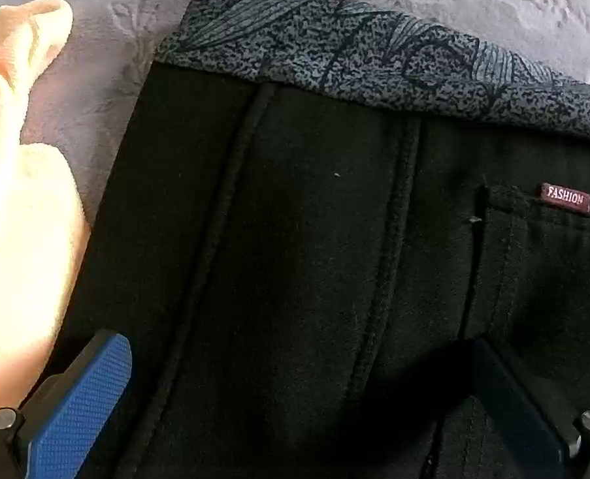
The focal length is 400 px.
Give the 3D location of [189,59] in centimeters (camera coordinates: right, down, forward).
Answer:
(-3.4, -5.8, 11.7)

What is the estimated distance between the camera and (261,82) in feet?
0.374

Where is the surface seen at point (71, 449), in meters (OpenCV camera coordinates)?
(-0.049, 0.047, 0.069)

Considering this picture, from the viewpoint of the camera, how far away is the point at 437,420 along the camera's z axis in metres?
0.094

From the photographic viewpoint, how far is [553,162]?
0.108m

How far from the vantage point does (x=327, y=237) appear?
0.102 metres

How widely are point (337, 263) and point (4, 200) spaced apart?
0.334ft

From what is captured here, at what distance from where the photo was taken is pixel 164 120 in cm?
11.4

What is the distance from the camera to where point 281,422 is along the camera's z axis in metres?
0.093

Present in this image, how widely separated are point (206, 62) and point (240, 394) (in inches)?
3.88

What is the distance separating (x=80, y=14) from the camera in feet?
0.448

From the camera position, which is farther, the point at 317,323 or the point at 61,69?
the point at 61,69

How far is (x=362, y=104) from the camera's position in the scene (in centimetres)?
11.3

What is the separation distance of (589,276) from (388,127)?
7.7 centimetres

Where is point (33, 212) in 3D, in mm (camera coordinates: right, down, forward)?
(-79, -7, 102)

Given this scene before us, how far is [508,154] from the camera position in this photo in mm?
108

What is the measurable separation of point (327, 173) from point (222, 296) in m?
0.043

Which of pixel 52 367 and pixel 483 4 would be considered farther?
pixel 483 4

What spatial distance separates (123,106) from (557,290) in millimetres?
149

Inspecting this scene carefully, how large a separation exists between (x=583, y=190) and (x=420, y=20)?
0.261 feet
